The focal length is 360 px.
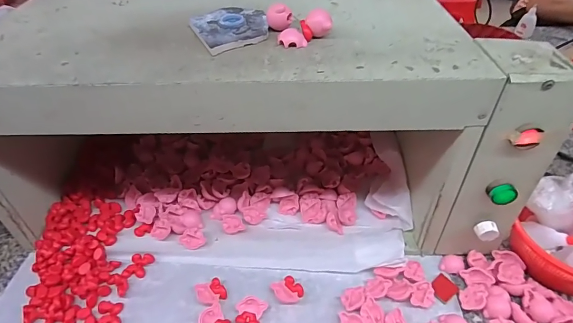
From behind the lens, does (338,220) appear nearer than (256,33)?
No

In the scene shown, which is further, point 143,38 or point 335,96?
point 143,38

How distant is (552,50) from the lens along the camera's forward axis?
1.202 ft

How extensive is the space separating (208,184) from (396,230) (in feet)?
0.947

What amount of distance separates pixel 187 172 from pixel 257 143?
5.61 inches

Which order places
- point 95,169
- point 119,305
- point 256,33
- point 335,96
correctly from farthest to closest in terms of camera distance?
point 95,169 → point 119,305 → point 256,33 → point 335,96

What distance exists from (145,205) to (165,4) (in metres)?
0.297

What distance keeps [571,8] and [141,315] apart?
1311mm

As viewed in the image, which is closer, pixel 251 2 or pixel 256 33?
pixel 256 33

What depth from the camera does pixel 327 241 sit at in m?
0.525

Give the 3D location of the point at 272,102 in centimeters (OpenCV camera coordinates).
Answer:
(-1.4, -5.8, 34.2)

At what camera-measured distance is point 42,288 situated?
47.0 cm

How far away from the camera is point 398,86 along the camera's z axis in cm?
33.1

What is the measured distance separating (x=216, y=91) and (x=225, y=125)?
3.8 centimetres

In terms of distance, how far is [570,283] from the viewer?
46.1 cm

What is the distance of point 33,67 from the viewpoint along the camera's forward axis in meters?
0.349

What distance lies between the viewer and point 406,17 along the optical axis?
0.424 m

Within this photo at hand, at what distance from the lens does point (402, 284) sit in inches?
18.95

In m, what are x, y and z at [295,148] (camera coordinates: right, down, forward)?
(0.015, -0.025, 0.641)

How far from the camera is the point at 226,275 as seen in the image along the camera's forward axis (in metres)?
0.499

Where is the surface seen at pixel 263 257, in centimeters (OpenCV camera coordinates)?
(-3.3, 13.3, 51.5)

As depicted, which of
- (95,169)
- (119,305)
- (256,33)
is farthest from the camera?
(95,169)

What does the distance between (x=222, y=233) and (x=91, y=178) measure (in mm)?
250
